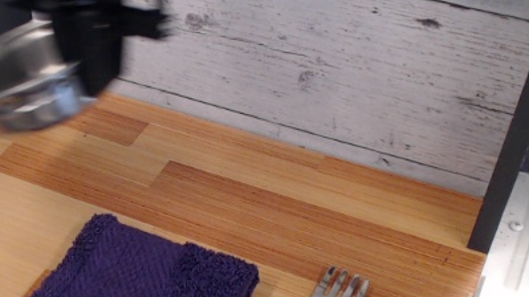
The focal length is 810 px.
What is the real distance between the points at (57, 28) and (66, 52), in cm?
1.4
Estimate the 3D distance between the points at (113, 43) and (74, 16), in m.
0.025
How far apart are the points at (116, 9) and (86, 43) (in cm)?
2.3
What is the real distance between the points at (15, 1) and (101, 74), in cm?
6.5
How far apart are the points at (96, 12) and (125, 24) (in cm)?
1.6
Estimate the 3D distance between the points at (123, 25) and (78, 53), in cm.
4.1
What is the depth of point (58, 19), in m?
0.410
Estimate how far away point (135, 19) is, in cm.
39.4
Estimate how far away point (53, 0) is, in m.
0.408
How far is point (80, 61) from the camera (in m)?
0.436
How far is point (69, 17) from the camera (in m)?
0.413
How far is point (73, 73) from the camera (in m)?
0.434
